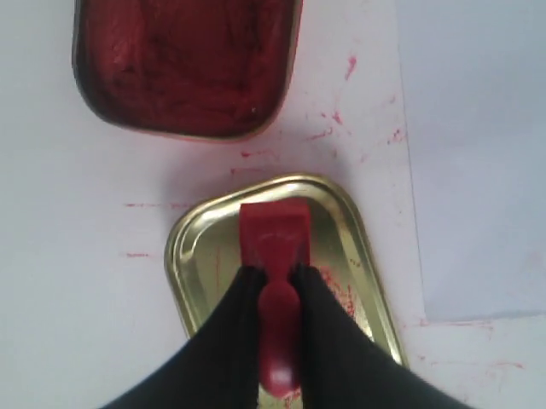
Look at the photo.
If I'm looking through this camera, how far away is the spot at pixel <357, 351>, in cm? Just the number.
8
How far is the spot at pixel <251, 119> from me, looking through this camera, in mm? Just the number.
167
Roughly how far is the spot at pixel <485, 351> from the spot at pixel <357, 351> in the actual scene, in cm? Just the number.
14
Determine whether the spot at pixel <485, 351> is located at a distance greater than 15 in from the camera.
No.
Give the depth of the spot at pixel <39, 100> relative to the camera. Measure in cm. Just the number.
18
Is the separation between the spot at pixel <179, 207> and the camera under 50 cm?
Yes.
